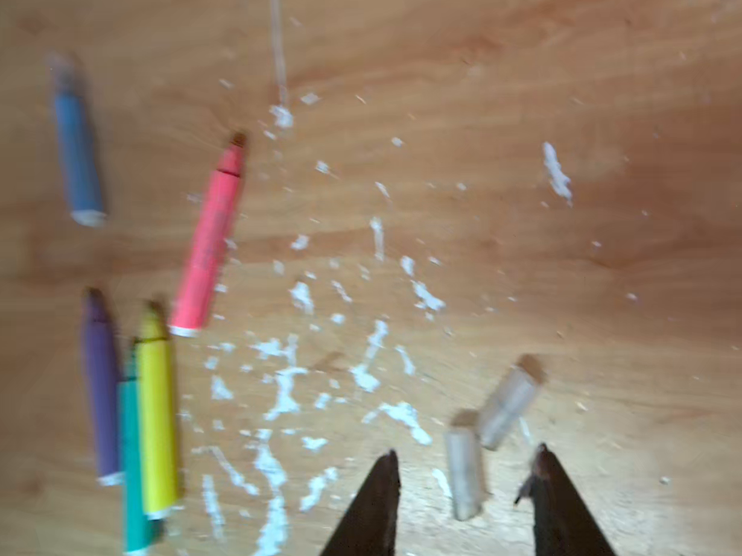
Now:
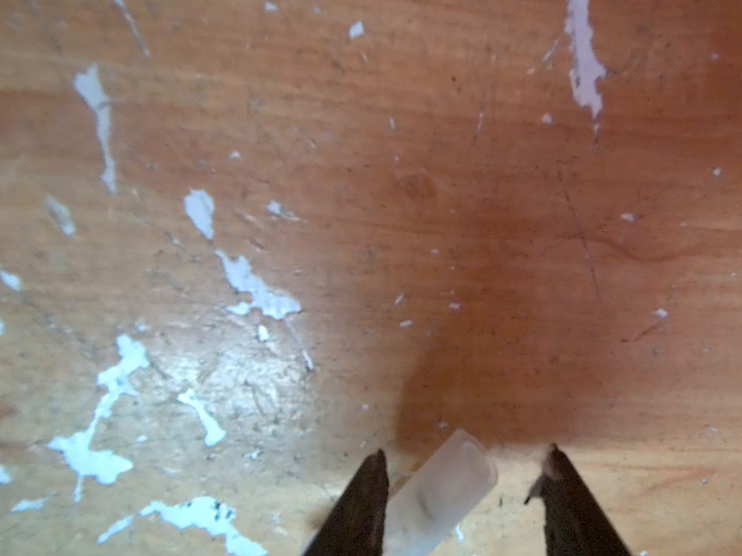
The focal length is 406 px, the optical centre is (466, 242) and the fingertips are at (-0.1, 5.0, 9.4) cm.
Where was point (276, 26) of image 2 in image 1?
[433, 192]
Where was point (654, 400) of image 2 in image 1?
[642, 354]
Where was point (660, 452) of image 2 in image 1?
[657, 393]
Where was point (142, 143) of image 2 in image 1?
[390, 241]
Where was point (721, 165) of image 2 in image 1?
[647, 209]
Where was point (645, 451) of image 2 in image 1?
[645, 392]
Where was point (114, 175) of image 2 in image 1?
[382, 255]
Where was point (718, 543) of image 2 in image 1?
[732, 480]
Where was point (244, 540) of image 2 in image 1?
[420, 430]
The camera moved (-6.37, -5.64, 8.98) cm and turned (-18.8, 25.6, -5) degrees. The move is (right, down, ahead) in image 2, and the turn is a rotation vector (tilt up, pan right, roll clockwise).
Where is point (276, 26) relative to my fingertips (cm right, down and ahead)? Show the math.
Match in image 1: (433, 192)
Lens distortion: small
Without the rotation = (433, 192) rotated by (18.8, -25.6, 5) degrees = (224, 9)
Shift in x = 224 - 276 = -52 px
Pixels from centre = 224 - 466 = -242 px
Depth = (focal length × move right - pixels from centre × move ahead) / shift = (406 × (-6.37) - (-242) × 8.98) / (-52) = (-2586.22 - (-2173.16)) / (-52) = -413.06 / (-52) = 7.9 cm
Right of the camera ≈ -3.7 cm
Down from the camera ≈ -3.9 cm
Offset = (right, down, depth) - fingertips = (-3.7, -3.9, 7.9) - (-0.1, 5.0, 9.4) = (-3.6, -8.9, -1.5) cm
Between the fingers? no
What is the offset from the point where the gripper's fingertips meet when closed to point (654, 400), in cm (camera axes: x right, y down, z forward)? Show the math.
Match in image 1: (642, 354)
Lens distortion: small
Without the rotation = (642, 354) rotated by (18.8, -25.6, 5) degrees = (443, 219)
Shift in x = 443 - 654 = -211 px
Pixels from centre = 443 - 466 = -23 px
Depth = (focal length × move right - pixels from centre × move ahead) / shift = (406 × (-6.37) - (-23) × 8.98) / (-211) = (-2586.22 - (-206.54)) / (-211) = -2379.68 / (-211) = 11.3 cm
Right of the camera ≈ 5.3 cm
Down from the camera ≈ 4.1 cm
Offset = (right, down, depth) - fingertips = (5.3, 4.1, 11.3) - (-0.1, 5.0, 9.4) = (5.4, -0.9, 1.9) cm
Between the fingers? no
